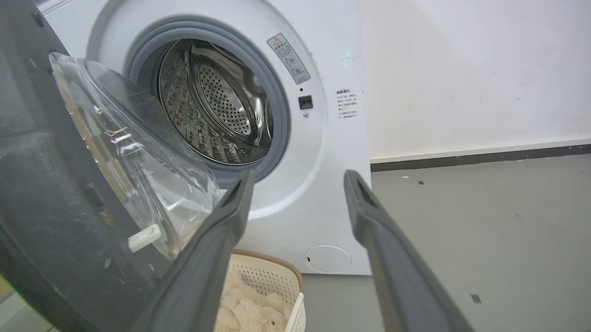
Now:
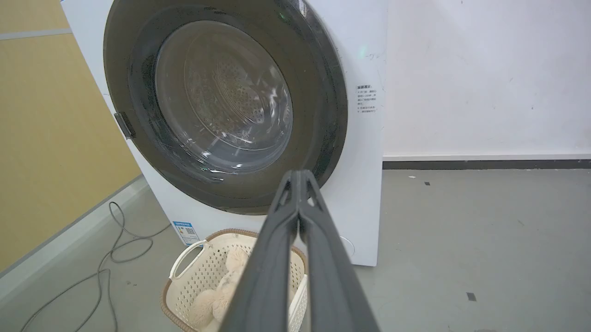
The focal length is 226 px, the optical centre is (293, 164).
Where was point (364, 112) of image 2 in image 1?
[345, 117]
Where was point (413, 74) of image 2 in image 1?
[397, 74]
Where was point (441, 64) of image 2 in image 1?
[423, 63]
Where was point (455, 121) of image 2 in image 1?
[443, 118]
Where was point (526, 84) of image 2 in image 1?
[509, 76]
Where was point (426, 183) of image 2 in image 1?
[420, 182]
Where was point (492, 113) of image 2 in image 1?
[479, 108]
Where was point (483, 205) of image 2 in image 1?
[479, 200]
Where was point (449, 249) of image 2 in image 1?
[448, 248]
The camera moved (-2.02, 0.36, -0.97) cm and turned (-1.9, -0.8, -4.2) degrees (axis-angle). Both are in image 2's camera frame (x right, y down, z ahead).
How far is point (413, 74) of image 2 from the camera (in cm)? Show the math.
In image 1: (397, 74)
Lens distortion: small
Corrected for the turn = (397, 74) rotated by (1.9, 0.8, 4.2) degrees = (409, 73)
Disparity in x = 409 - 413 = -4 px, too small to triangulate
Depth by eye ~ 78.0 cm
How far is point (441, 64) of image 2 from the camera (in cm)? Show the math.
In image 1: (423, 63)
Lens distortion: small
Corrected for the turn = (423, 63) rotated by (1.9, 0.8, 4.2) degrees = (437, 63)
Disparity in x = 437 - 441 = -4 px, too small to triangulate
Depth by eye ~ 74.5 cm
